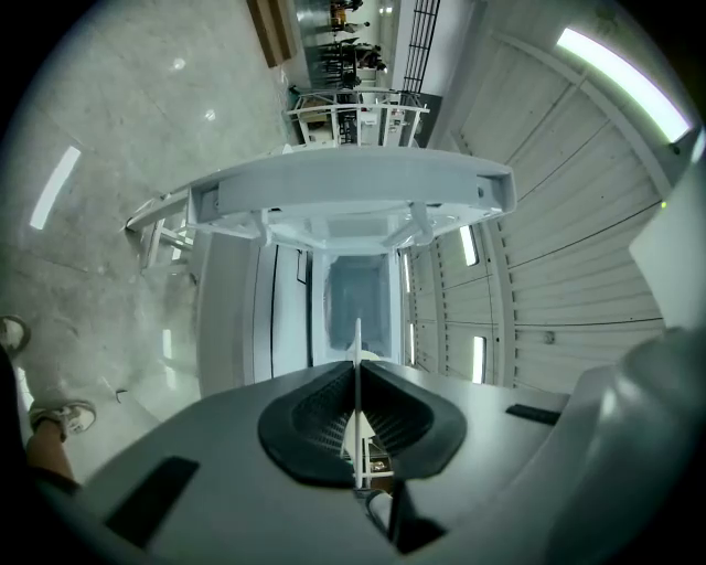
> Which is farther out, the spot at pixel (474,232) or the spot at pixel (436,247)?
The spot at pixel (436,247).
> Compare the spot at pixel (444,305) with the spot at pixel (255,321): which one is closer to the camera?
The spot at pixel (255,321).
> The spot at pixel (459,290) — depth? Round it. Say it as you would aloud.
Ten feet.
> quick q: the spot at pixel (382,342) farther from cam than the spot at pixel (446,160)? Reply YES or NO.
YES.
